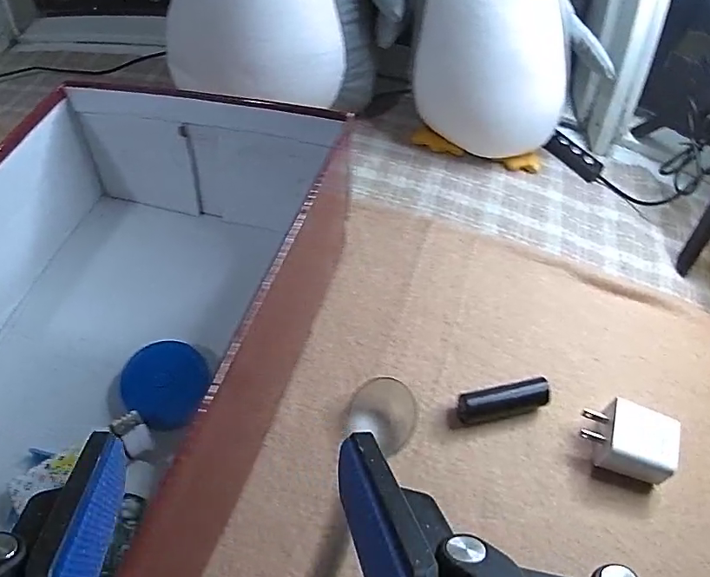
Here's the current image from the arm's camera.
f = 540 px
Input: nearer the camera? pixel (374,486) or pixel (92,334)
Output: Pixel (374,486).
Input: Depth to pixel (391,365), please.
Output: Roughly 301mm.
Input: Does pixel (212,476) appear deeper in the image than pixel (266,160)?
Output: No.
